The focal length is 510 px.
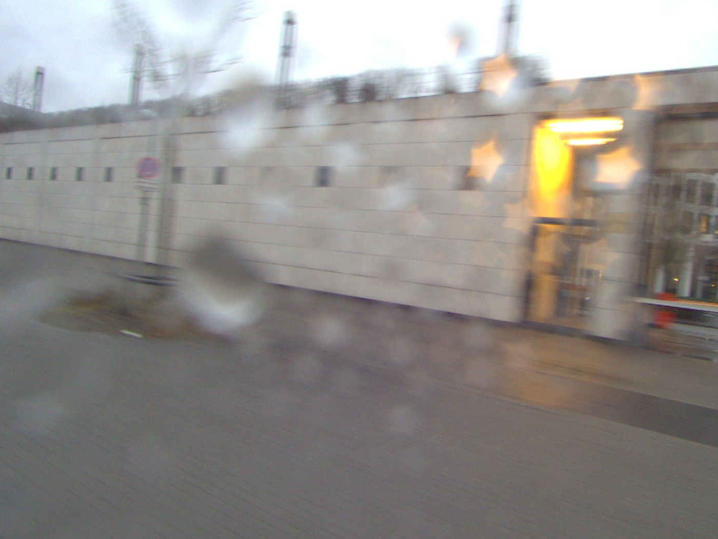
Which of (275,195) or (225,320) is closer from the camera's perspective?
(225,320)

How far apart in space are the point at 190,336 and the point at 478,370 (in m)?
4.07

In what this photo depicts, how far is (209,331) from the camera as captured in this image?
778cm

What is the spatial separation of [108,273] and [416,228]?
908 cm

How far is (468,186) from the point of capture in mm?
12720

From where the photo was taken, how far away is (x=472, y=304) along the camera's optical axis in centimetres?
1240

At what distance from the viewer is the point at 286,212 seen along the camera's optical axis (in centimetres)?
1640

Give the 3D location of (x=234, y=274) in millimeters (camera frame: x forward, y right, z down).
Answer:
(17665, -4162, 157)

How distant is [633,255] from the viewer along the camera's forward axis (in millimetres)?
10500

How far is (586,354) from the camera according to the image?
8708 mm

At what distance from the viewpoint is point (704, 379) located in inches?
296

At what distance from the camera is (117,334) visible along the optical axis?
722cm

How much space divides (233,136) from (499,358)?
44.2 ft

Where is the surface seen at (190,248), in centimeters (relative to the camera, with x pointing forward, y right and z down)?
(1922, -607, -73)

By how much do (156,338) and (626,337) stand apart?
30.1ft

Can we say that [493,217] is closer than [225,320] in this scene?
No

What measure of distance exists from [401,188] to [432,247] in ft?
6.13

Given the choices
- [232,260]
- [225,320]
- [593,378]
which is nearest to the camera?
[593,378]

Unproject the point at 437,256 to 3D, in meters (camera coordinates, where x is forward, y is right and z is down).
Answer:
(13.07, 2.06, -0.32)

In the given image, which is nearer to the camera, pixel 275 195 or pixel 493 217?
pixel 493 217

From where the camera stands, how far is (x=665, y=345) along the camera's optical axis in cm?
1177

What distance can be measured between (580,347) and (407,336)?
3.47 metres

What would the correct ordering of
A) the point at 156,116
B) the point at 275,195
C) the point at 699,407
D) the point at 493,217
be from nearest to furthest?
the point at 699,407 < the point at 493,217 < the point at 156,116 < the point at 275,195
